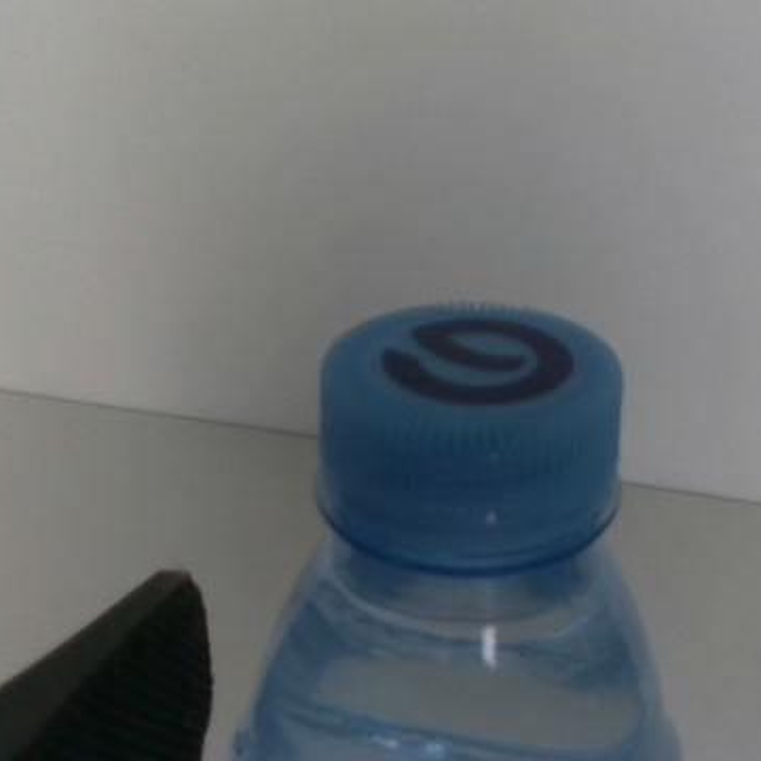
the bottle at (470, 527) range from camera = 0.34 m
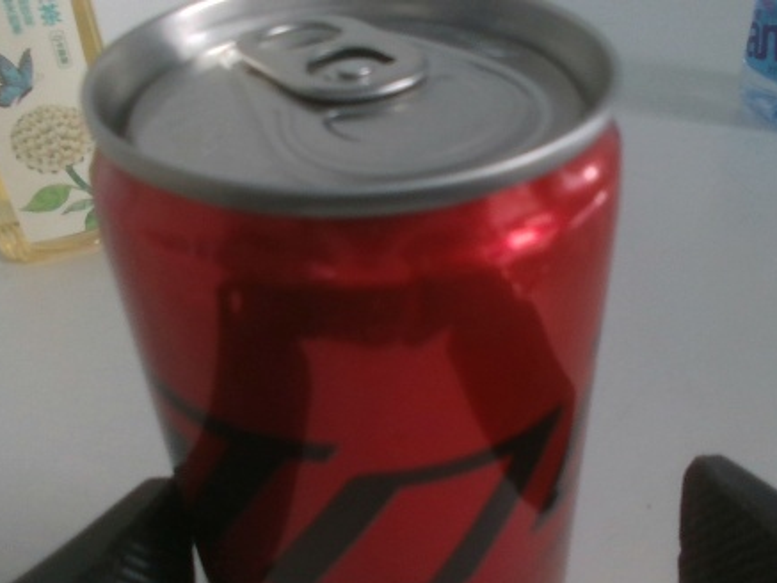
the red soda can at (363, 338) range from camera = 0.09 m
